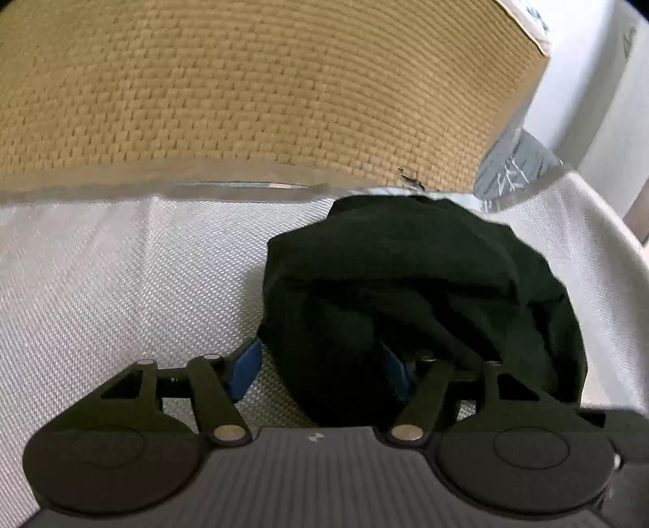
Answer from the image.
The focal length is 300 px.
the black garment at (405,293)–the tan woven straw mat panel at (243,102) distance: 27 cm.
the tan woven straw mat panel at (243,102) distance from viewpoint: 29 cm.
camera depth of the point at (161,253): 23 cm.
